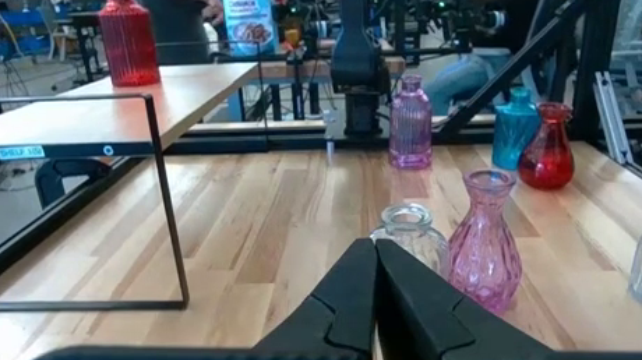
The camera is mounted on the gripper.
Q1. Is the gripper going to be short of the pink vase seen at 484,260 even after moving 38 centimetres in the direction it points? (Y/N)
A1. N.

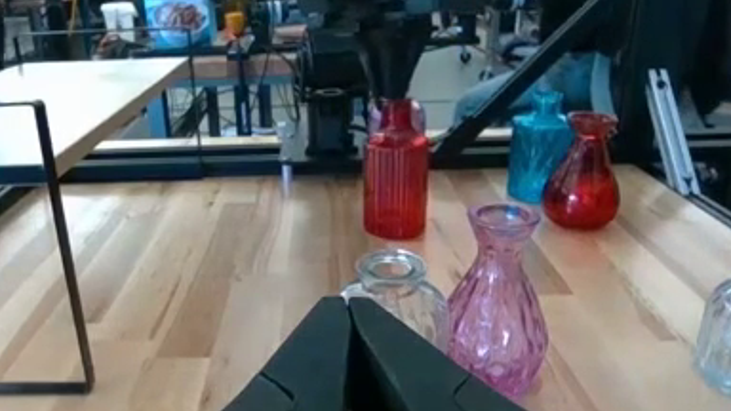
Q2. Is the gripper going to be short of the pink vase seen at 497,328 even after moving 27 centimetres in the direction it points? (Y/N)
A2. N.

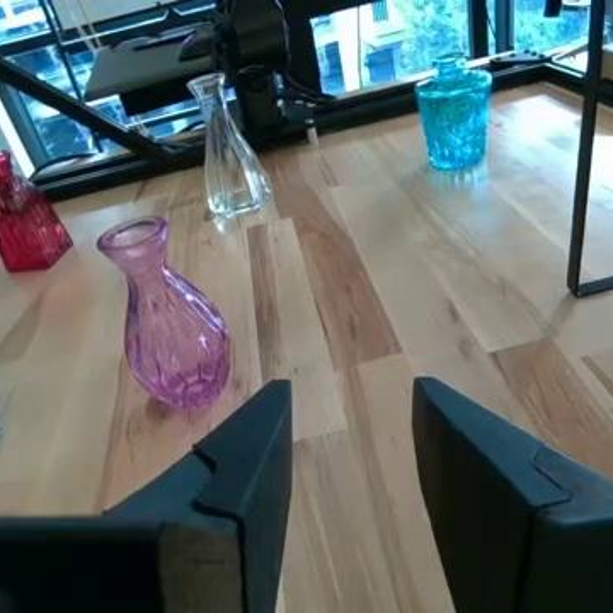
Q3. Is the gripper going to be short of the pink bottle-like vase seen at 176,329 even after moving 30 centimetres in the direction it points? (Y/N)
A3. N.

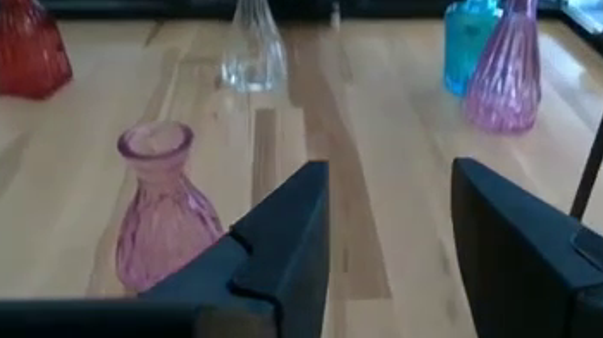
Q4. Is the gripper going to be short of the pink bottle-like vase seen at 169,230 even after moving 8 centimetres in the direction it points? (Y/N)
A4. Y.

